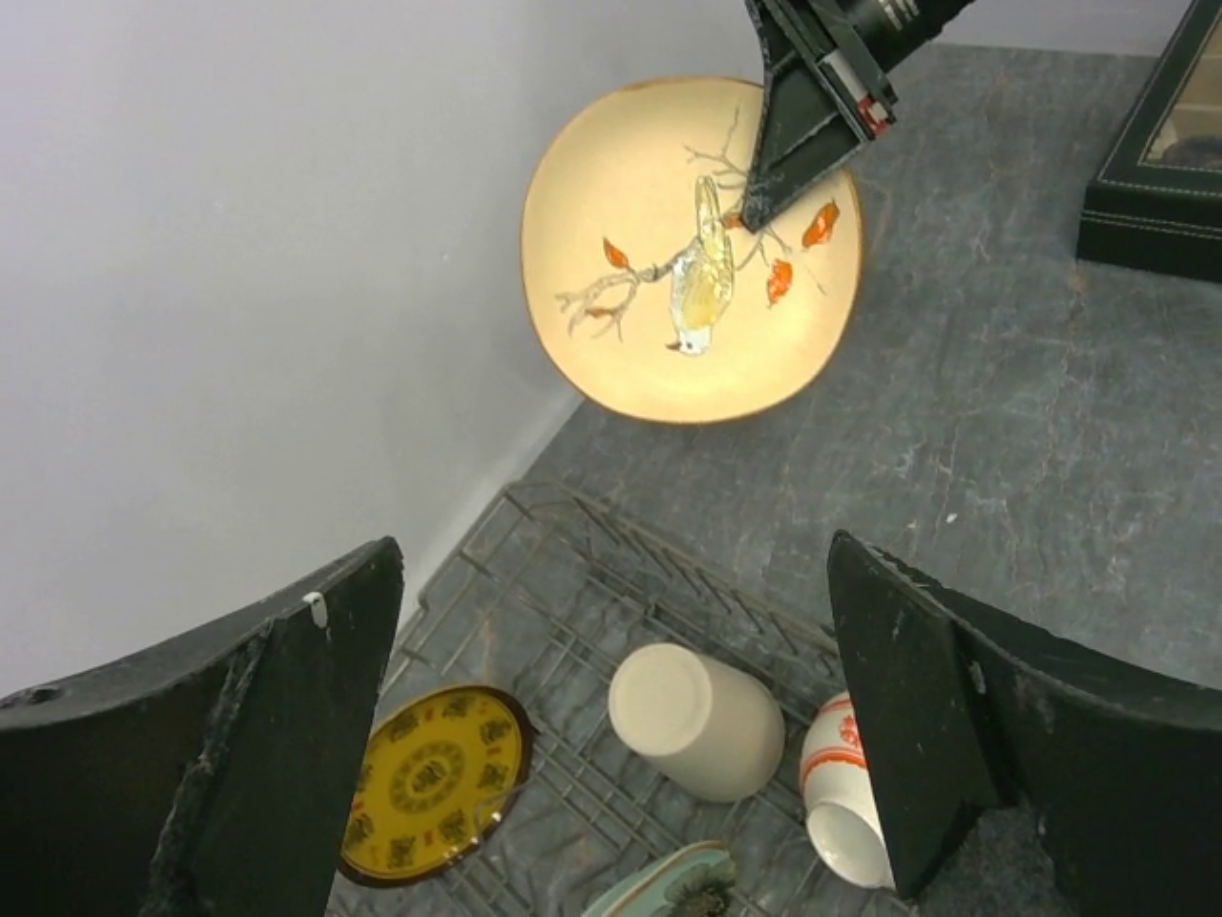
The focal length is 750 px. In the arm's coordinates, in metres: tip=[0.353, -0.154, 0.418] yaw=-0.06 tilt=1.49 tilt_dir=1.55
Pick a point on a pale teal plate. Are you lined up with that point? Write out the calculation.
Pale teal plate: at (690, 883)
Where the gripper would land if lowered straight down: (890, 833)
Offset right in the image ≈ -0.103 m
Offset up in the image ≈ -0.029 m
Image right, in the arm's axes = (cos(yaw), sin(yaw)) = (cos(-0.06), sin(-0.06)) = (0.998, -0.060)
Image up, in the arm's axes = (-sin(yaw), cos(yaw)) = (0.060, 0.998)
Move = offset right × image right + offset up × image up = -0.103 × (0.998, -0.060) + (-0.029) × (0.060, 0.998) = (-0.105, -0.023) m
Goal = tip + move = (0.353, -0.154) + (-0.105, -0.023) = (0.248, -0.177) m
Length of the move = √((-0.105)² + (-0.023)²) = 0.107 m
Lined up (within 0.02 m)? 0.107 ≥ 0.02, so no
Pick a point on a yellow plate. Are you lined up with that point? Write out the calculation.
Yellow plate: at (447, 763)
Where the gripper would land if lowered straight down: (890, 833)
Offset right in the image ≈ -0.280 m
Offset up in the image ≈ 0.051 m
Image right, in the arm's axes = (cos(yaw), sin(yaw)) = (cos(-0.06), sin(-0.06)) = (0.998, -0.060)
Image up, in the arm's axes = (-sin(yaw), cos(yaw)) = (0.060, 0.998)
Move = offset right × image right + offset up × image up = -0.280 × (0.998, -0.060) + 0.051 × (0.060, 0.998) = (-0.276, 0.068) m
Goal = tip + move = (0.353, -0.154) + (-0.276, 0.068) = (0.077, -0.086) m
Length of the move = √((-0.276)² + 0.068²) = 0.284 m
Lined up (within 0.02 m)? 0.284 ≥ 0.02, so no
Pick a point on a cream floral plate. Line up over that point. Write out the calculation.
Cream floral plate: at (680, 316)
Where the gripper would land if lowered straight down: (890, 833)
Offset right in the image ≈ -0.047 m
Offset up in the image ≈ 0.270 m
Image right, in the arm's axes = (cos(yaw), sin(yaw)) = (cos(-0.06), sin(-0.06)) = (0.998, -0.060)
Image up, in the arm's axes = (-sin(yaw), cos(yaw)) = (0.060, 0.998)
Move = offset right × image right + offset up × image up = -0.047 × (0.998, -0.060) + 0.270 × (0.060, 0.998) = (-0.031, 0.272) m
Goal = tip + move = (0.353, -0.154) + (-0.031, 0.272) = (0.322, 0.118) m
Length of the move = √((-0.031)² + 0.272²) = 0.274 m
Lined up before the move (within 0.02 m)? 0.274 ≥ 0.02, so no
